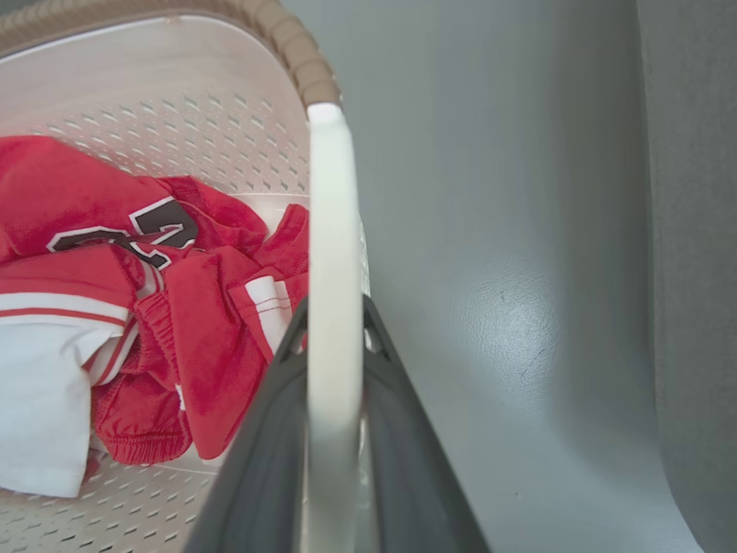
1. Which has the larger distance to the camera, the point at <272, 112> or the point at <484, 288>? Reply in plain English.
The point at <484, 288> is deeper.
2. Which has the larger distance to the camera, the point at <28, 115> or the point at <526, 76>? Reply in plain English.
The point at <526, 76> is deeper.
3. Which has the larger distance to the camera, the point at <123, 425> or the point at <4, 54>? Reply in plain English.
The point at <123, 425> is deeper.
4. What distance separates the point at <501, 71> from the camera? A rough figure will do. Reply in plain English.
Roughly 0.26 m.
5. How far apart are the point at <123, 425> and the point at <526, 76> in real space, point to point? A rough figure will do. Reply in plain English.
I'd say 0.33 m.
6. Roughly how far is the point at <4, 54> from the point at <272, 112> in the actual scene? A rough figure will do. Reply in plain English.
The distance is about 0.11 m.
